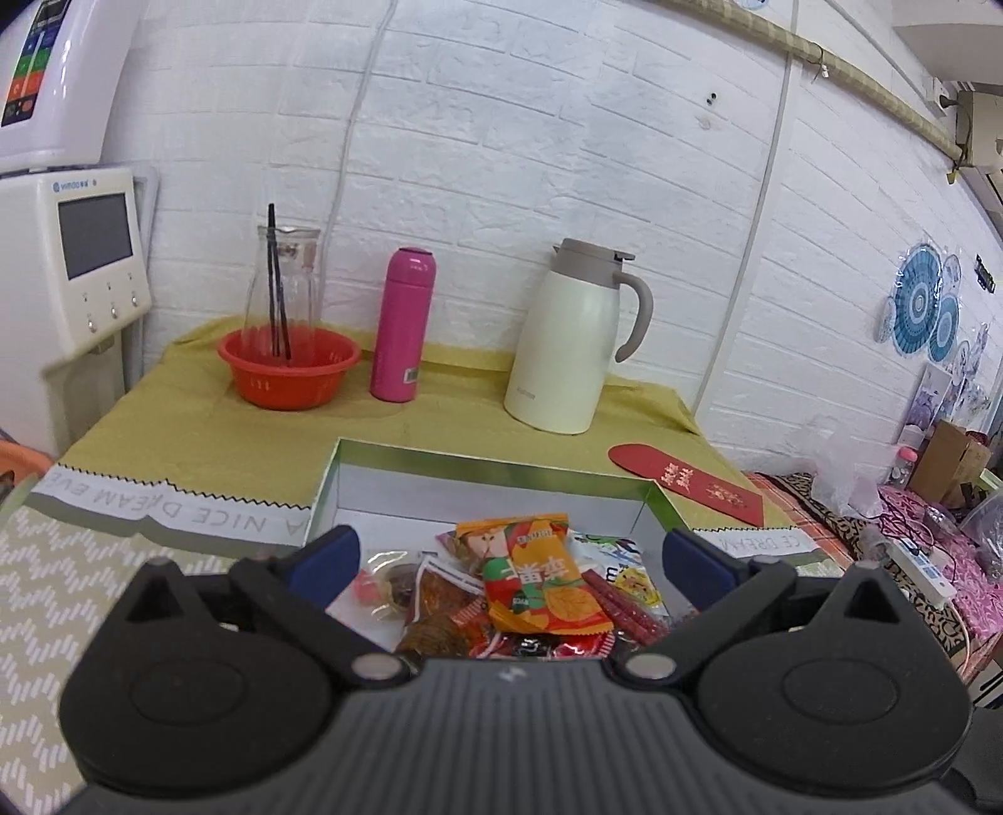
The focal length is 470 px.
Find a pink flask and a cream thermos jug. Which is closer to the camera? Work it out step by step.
Pink flask: pixel (412, 267), depth ≈ 53.9 cm
Cream thermos jug: pixel (569, 332), depth ≈ 59.3 cm
Depths: 53.9 < 59.3
Answer: pink flask
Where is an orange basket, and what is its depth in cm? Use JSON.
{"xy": [266, 386], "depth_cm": 46.4}
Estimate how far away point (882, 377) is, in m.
0.942
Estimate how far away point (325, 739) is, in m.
0.042
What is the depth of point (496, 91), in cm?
53.3
